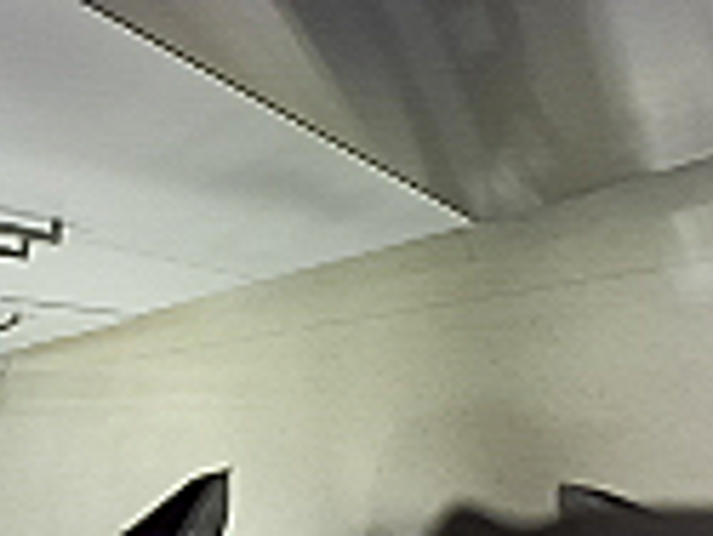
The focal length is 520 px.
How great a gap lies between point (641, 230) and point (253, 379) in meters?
0.848

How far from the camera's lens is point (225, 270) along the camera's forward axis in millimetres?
1075

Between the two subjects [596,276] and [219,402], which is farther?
[219,402]

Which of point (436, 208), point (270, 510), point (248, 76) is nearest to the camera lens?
point (248, 76)

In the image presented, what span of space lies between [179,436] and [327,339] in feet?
1.913

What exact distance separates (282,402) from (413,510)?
1.231 ft

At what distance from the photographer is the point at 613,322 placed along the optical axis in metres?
0.757

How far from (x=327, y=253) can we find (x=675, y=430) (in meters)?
0.577

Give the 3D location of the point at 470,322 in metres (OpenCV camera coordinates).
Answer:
(0.189, 0.091, 0.879)

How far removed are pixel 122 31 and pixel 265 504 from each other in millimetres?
991

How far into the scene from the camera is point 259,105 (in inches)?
20.15

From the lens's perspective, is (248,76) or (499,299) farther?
(499,299)

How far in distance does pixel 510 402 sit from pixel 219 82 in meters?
0.632

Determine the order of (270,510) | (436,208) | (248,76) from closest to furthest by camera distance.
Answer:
1. (248,76)
2. (436,208)
3. (270,510)

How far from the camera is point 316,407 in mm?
1057

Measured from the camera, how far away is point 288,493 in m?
1.062

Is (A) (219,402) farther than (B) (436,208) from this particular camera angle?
Yes

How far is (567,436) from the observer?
76.7 cm

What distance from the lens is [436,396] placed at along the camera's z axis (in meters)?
0.892

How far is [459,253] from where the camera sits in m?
0.914

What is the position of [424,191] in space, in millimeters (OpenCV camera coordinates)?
(92, -106, 715)

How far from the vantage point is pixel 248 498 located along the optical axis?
44.74 inches

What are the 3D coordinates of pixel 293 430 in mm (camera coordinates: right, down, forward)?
(-134, 346, 1088)
